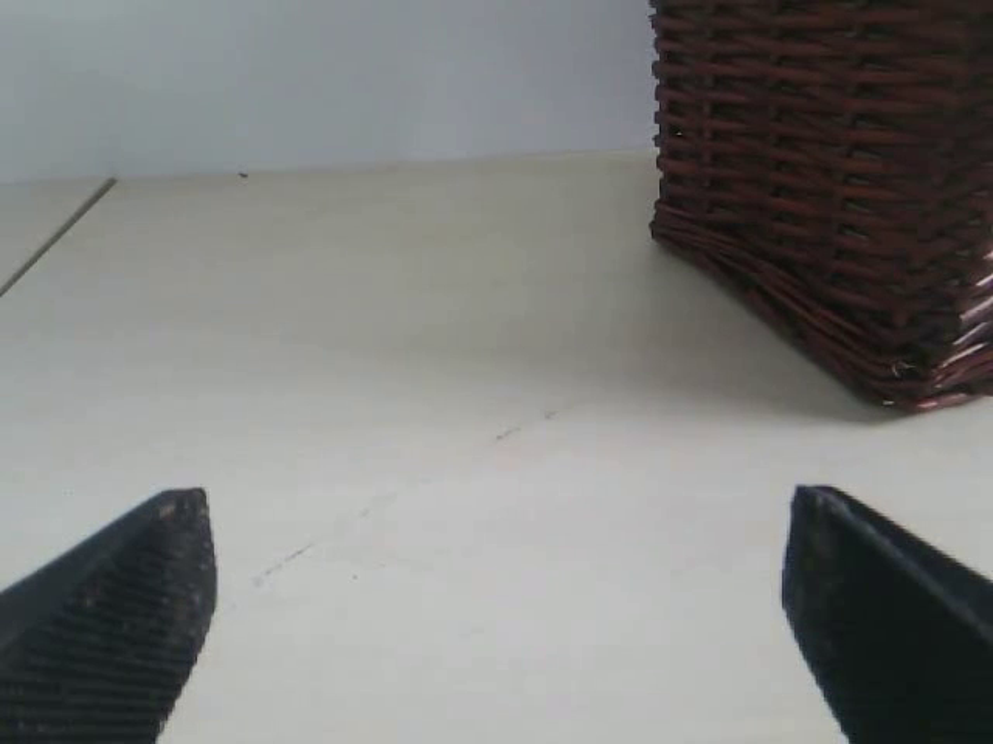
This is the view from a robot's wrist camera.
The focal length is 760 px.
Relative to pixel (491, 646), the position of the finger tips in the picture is higher.
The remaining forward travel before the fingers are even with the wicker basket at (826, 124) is 29.0 centimeters.
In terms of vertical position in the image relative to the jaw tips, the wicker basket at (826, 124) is further up.
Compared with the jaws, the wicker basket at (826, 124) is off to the right.
